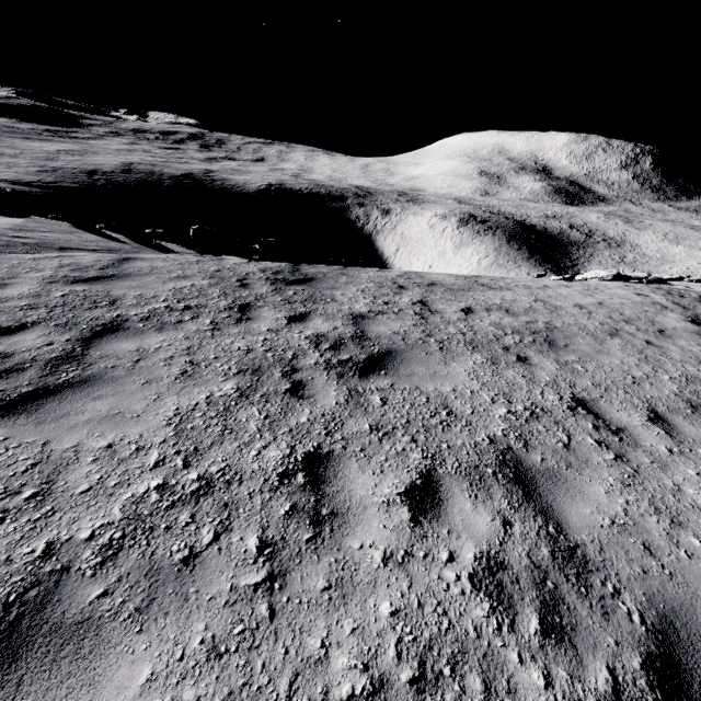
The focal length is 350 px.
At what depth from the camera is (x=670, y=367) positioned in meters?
6.84

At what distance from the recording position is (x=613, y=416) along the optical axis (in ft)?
16.1

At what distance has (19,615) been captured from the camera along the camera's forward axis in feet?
6.82

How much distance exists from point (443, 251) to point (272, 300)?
2965 inches

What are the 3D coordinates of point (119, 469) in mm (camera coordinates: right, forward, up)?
(-2021, 3072, -1042)

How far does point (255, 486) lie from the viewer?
310 cm

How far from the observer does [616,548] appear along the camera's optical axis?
120 inches

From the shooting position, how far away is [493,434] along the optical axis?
13.8ft

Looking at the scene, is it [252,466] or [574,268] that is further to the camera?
[574,268]

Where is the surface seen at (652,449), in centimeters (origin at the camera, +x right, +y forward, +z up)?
(376, 437, -124)

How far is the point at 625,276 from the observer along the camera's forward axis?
1792cm

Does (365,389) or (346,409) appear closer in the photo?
(346,409)

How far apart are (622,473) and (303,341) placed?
4473 millimetres

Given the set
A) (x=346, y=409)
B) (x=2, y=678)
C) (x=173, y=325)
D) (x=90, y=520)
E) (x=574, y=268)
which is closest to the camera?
(x=2, y=678)

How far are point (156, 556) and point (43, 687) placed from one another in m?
0.75

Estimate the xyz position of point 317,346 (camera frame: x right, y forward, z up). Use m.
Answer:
(-0.54, 5.61, 0.06)

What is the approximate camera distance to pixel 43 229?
10.8m

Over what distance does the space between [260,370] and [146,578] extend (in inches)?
108

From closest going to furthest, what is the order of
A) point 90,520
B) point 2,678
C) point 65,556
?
point 2,678 < point 65,556 < point 90,520

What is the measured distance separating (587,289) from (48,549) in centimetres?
1593

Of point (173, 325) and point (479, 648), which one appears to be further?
point (173, 325)

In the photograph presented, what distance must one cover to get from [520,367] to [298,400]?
3.89m

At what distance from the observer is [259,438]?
3.63 metres
